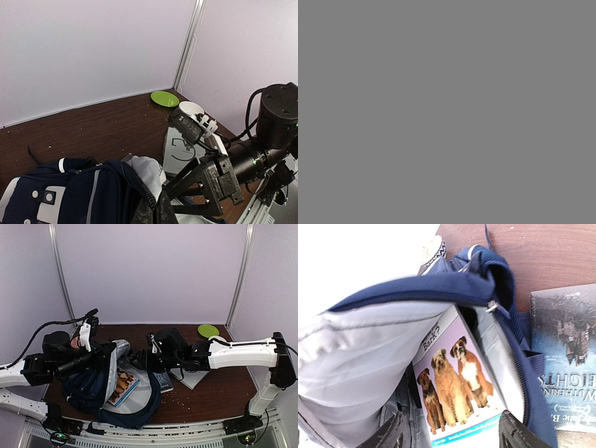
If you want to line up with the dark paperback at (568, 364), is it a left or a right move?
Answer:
right
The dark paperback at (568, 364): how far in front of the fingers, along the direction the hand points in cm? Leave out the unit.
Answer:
8.3
